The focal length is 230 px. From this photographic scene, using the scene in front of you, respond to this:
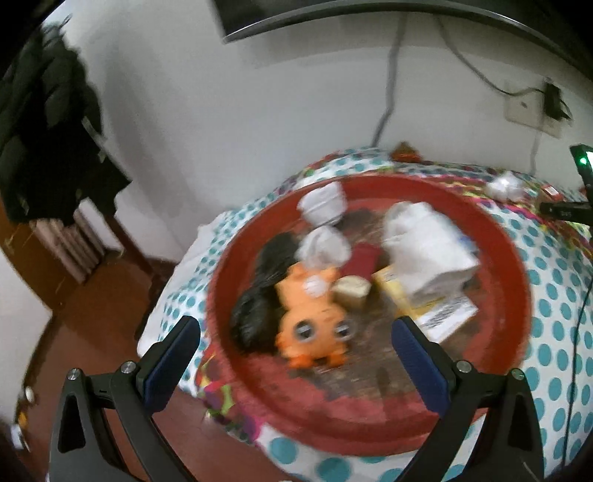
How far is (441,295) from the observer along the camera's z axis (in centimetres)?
14.8

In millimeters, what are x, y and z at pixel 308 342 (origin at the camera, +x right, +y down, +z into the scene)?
(9, 64, 154)

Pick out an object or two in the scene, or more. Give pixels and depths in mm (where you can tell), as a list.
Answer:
- yellow box (437, 311): 149 mm
- black bag (259, 296): 199 mm
- small beige box (351, 293): 187 mm
- wooden floor (93, 314)
- white folded cloth (426, 252): 139 mm
- round red tray (511, 281)

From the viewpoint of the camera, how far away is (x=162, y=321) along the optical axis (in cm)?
40.7

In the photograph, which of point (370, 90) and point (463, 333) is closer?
point (463, 333)

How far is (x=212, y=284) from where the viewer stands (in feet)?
0.717

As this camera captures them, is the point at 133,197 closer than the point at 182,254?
Yes

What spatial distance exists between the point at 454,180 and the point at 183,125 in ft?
2.238

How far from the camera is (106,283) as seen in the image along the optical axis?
1496 millimetres

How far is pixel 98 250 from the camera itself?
1.746m

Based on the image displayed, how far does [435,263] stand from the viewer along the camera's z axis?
0.131 metres

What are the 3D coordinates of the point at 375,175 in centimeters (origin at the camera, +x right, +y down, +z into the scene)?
(11.4, -10.9, 30.1)

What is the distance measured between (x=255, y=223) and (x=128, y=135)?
77.7 cm

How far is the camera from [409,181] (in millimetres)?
279

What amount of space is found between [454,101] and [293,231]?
0.396 meters

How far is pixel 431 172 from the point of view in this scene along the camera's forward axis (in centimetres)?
34.9

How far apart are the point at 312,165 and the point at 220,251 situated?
0.321m
